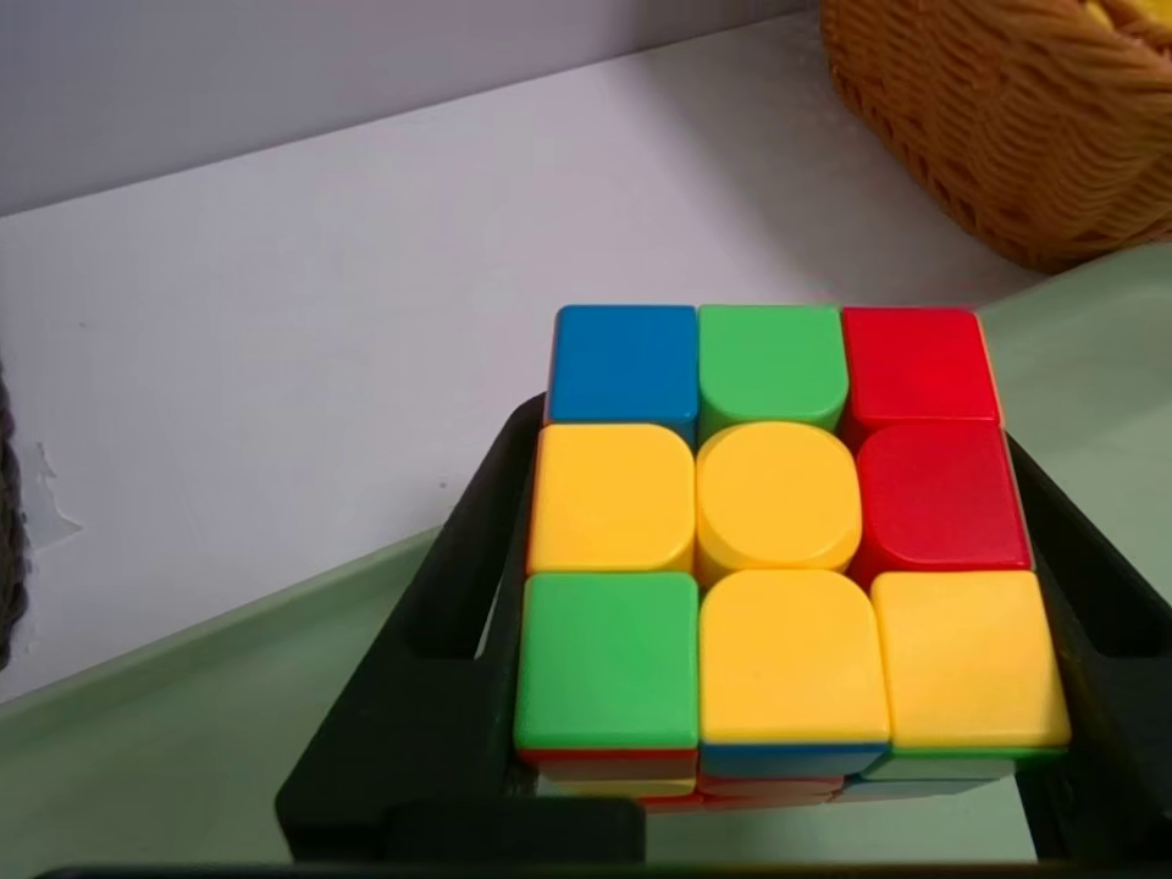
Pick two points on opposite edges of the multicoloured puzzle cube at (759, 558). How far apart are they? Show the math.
Actual size ≈ 5.8 cm
Edge pixels: (528, 558), (1030, 558)
Size in pixels = 1030 − 528 = 502 px
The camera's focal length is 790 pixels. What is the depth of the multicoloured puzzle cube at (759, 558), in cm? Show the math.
Depth = focal length × actual size / size in pixels = 790 × 5.8 / 502 = 9.1 cm
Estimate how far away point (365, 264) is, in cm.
23.1
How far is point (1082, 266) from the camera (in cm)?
21.7
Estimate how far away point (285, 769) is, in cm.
15.1
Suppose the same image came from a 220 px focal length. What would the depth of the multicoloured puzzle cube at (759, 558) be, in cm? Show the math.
Depth = focal length × actual size / size in pixels = 220 × 5.8 / 502 = 2.5 cm
